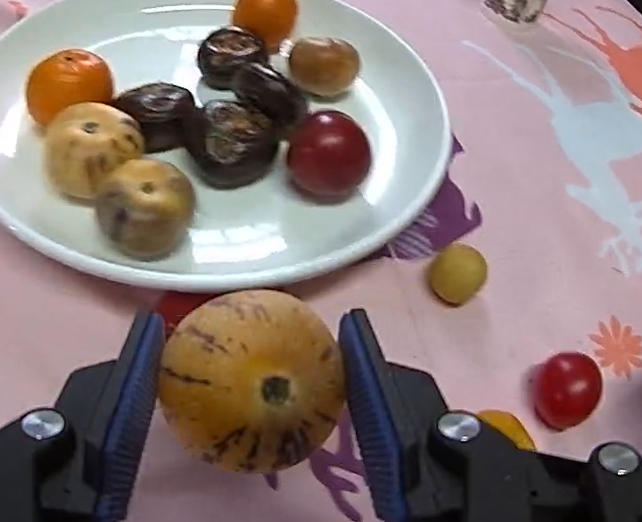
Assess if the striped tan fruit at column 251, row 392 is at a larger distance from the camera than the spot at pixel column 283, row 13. No
